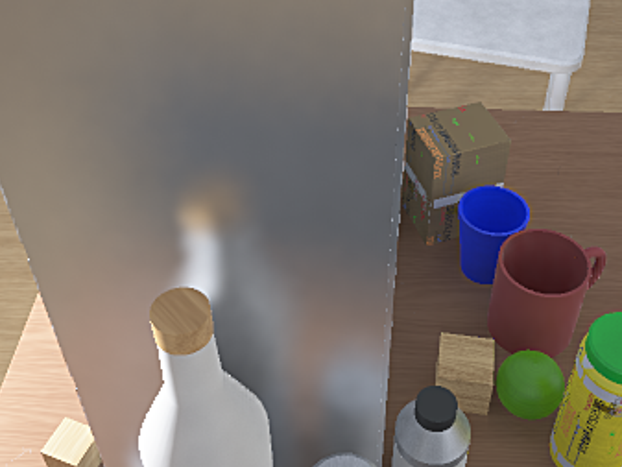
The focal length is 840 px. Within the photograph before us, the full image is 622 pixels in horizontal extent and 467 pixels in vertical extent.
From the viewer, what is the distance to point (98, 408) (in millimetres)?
583

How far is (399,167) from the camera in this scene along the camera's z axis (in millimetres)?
398

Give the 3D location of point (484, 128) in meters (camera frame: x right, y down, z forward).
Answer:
(0.168, -0.102, 0.800)

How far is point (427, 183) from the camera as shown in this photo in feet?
2.656

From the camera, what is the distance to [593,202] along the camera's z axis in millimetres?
897

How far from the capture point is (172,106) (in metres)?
0.382

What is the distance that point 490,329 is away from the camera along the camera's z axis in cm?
77.9

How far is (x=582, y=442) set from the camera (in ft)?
2.084

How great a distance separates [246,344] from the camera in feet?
1.668

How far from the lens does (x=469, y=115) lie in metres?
0.815
